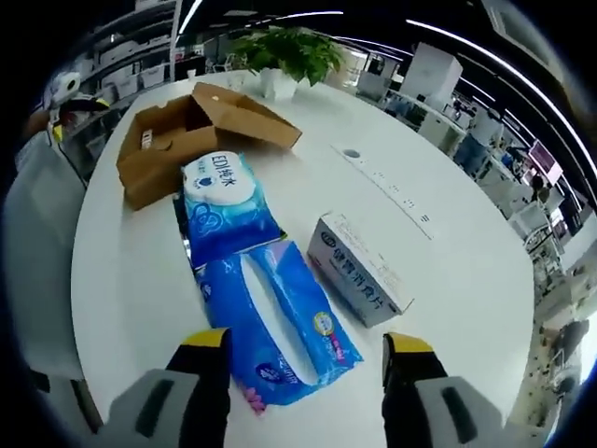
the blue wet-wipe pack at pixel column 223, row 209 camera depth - 0.171 m.
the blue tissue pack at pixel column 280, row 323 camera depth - 0.125 m.
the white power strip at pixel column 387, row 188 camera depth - 0.353 m.
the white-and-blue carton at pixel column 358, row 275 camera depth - 0.172 m.
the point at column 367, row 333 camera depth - 0.189 m.
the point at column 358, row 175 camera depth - 0.353 m.
